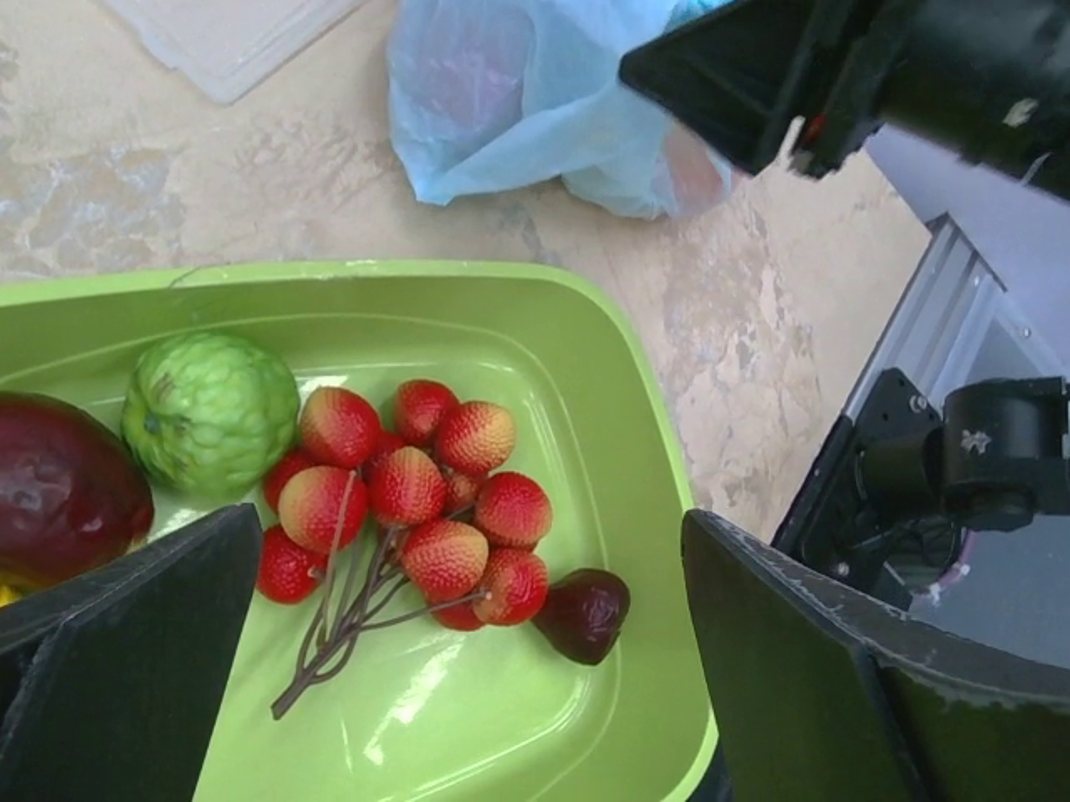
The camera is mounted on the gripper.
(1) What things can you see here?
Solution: Green tub, assorted fruit, blue plastic bag, black gripper parts
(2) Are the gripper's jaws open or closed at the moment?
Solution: The jaws are spread open.
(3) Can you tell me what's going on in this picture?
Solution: Black gripper jaws hover over a green tub holding a bunch of red lychee-like fruit, a bumpy green fruit and some dark fruit, with a blue plastic bag on the worn surface behind it.
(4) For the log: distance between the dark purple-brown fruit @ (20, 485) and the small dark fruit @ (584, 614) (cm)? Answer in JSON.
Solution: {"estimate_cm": 25.8}
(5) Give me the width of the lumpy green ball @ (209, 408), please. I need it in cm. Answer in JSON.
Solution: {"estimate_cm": 7.1}
